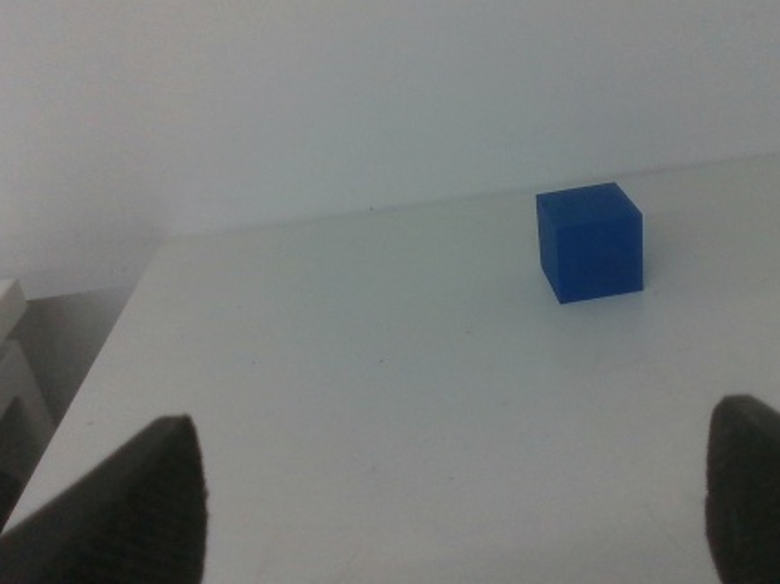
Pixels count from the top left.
my fingertips and the blue cube, less than 76cm apart? yes
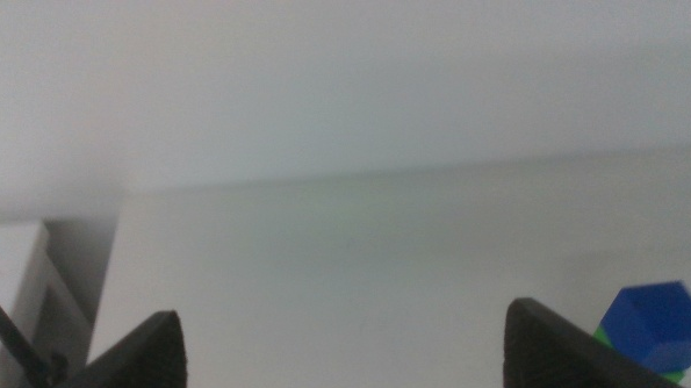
my fingertips and the blue cube, less than 20cm apart? no
